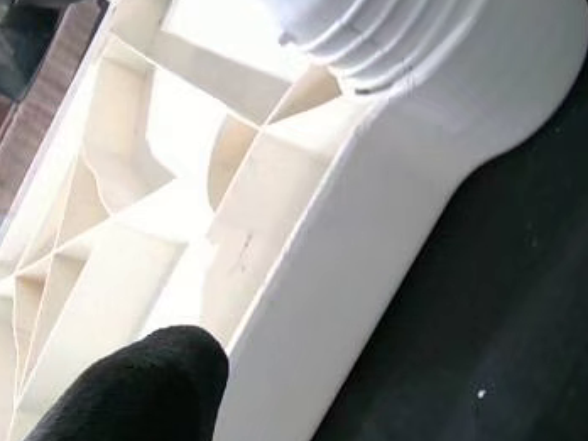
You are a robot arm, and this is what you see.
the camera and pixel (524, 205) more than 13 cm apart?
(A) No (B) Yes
B
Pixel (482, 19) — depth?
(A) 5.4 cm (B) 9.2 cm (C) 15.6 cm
C
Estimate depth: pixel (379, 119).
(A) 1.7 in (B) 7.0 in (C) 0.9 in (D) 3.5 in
B
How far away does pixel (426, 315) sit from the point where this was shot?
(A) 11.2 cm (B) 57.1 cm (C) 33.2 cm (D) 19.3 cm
D
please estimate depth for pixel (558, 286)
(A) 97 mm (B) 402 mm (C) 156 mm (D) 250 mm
C
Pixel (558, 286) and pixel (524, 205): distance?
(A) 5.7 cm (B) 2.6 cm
B
